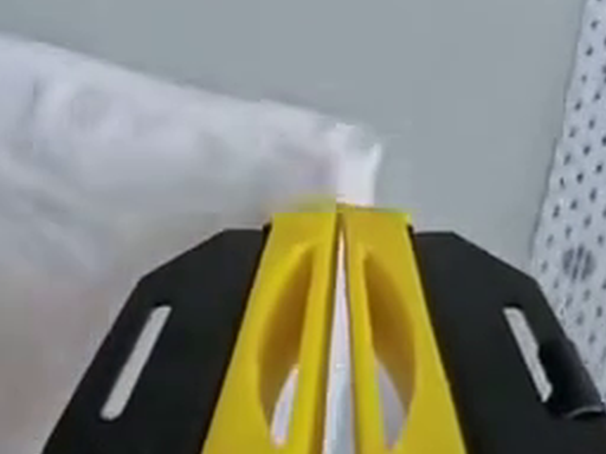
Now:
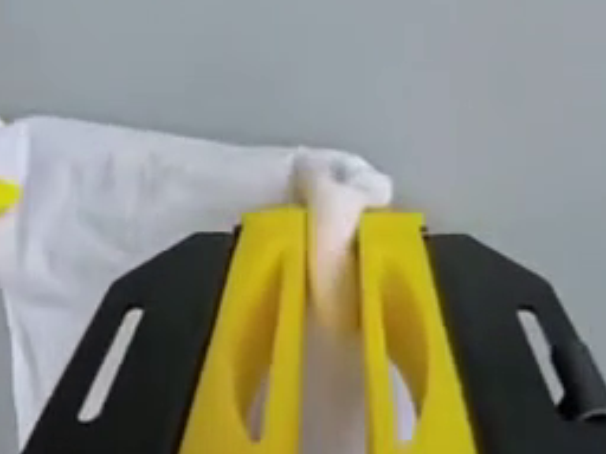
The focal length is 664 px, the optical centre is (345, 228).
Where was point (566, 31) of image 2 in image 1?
hidden
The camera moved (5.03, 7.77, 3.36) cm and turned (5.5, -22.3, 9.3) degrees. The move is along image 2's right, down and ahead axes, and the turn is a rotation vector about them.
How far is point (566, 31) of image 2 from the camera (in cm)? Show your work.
Match in image 1: hidden, so can't triangulate
Estimated depth ≈ 16.9 cm
